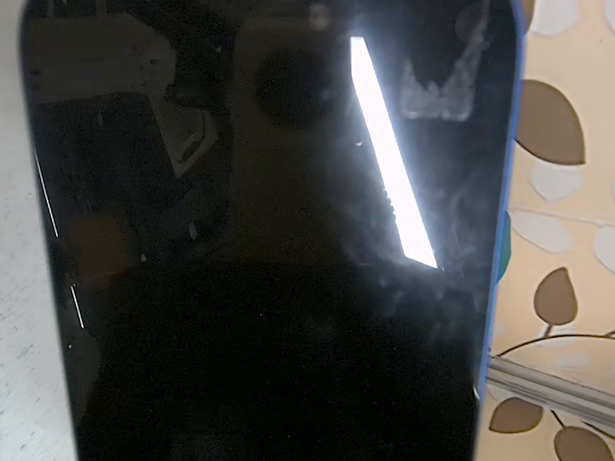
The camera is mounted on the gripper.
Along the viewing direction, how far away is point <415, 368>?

0.085 m

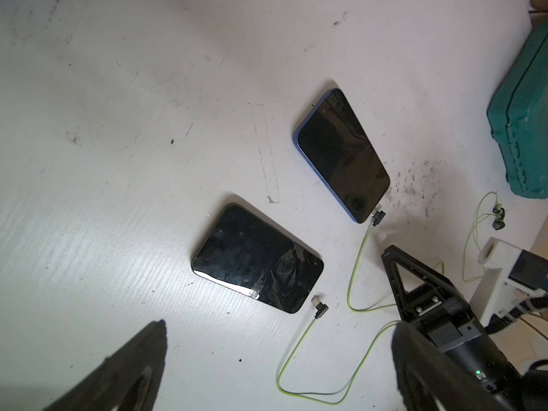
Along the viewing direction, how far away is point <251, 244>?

0.227 m

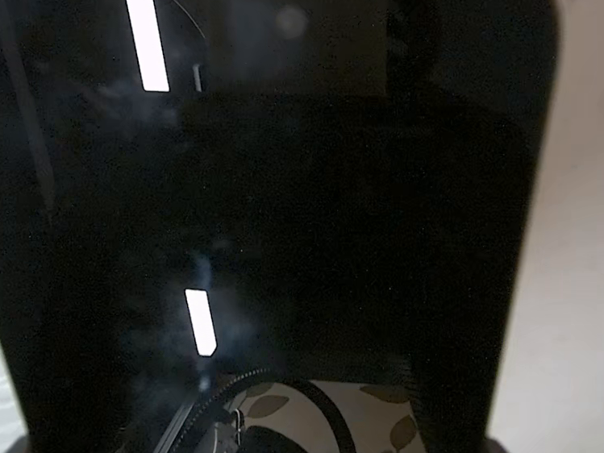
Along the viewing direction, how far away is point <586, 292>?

0.139 m

